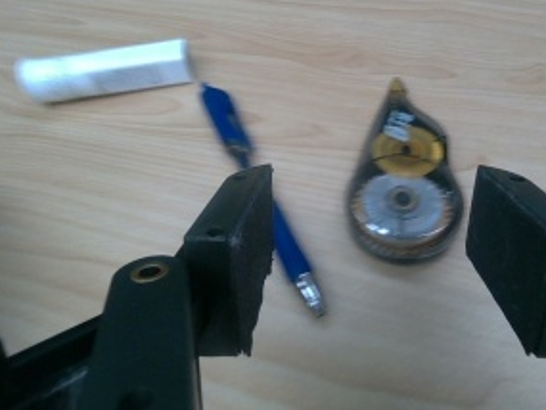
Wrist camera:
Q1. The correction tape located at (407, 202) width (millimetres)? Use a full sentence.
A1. The breadth of the correction tape located at (407, 202) is about 46 mm.

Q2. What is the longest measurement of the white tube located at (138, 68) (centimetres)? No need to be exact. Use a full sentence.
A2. At its longest, the white tube located at (138, 68) measures roughly 9 cm.

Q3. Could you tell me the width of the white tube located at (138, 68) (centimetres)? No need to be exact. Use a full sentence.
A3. The white tube located at (138, 68) is approximately 2 cm in width.

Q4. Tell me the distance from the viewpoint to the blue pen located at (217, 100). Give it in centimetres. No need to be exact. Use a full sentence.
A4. Measured from the camera, the blue pen located at (217, 100) is 22 cm away.

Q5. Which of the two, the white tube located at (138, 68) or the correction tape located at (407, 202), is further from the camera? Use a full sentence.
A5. For the white tube located at (138, 68) versus the correction tape located at (407, 202), the deeper object is the white tube.

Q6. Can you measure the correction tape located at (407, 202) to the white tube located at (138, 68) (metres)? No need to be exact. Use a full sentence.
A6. As the crow flies, the correction tape located at (407, 202) to the white tube located at (138, 68) is 0.17 m.

